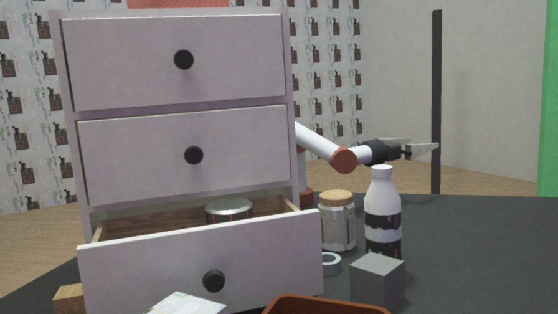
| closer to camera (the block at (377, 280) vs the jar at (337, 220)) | block |
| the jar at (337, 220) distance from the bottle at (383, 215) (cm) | 11 |
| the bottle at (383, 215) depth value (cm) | 62 |
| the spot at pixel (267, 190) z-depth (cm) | 85 |
